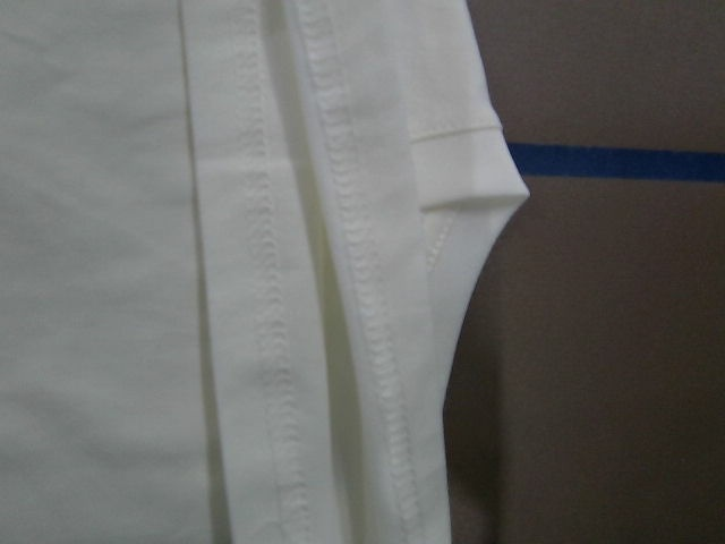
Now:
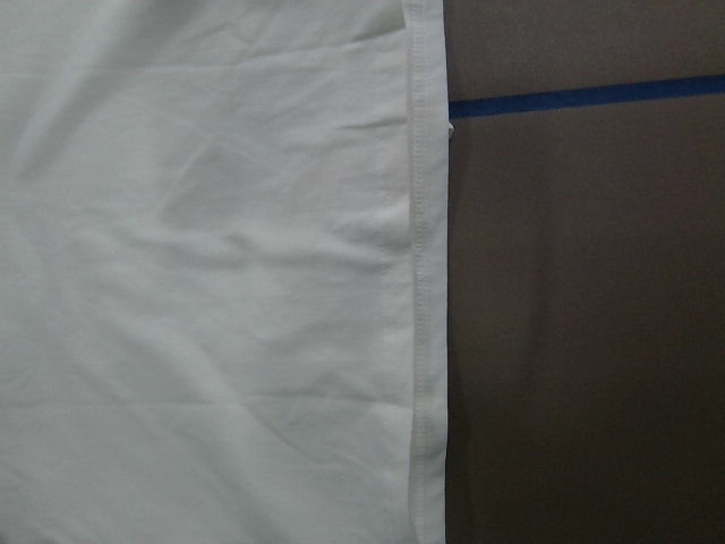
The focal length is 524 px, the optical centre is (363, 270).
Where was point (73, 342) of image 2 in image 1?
out of view
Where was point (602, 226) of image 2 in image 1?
[698, 379]
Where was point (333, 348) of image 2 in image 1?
out of view
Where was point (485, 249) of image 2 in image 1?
[534, 419]
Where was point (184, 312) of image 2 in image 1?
out of view
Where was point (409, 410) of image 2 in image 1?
out of view
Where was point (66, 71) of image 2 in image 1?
out of view
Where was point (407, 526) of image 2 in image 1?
out of view
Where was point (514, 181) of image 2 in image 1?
[585, 302]
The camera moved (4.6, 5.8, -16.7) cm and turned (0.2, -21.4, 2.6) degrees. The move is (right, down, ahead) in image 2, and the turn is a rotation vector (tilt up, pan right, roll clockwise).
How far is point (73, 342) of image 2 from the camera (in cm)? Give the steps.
Match in image 1: out of view, so can't triangulate
Estimated depth ≈ 34.6 cm
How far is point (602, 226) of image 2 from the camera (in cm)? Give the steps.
Match in image 1: (698, 379)
Lens distortion: small
Corrected for the turn = (698, 379) rotated by (-0.2, 21.4, -2.6) degrees = (1093, 401)
Disparity in x = 1093 - 602 = 491 px
Pixels from centre = 1093 - 363 = 730 px
Depth = (focal length × move right - pixels from centre × move ahead) / disparity = (524 × 4.6 - 730 × (-16.7)) / 491 = (2410.4 - (-12191)) / 491 = 14601.4 / 491 = 29.7 cm
